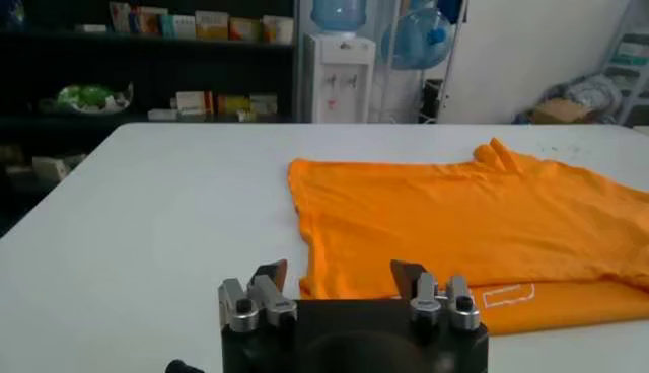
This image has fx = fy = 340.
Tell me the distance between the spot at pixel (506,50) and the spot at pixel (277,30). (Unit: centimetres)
roughly 147 centimetres
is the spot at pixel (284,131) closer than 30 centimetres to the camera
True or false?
false
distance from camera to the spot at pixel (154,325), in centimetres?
roughly 27 centimetres
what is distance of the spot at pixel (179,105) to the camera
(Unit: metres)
roughly 1.70 metres
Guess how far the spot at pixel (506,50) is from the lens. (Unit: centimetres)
roughly 207 centimetres
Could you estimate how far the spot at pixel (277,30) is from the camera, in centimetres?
roughly 153 centimetres
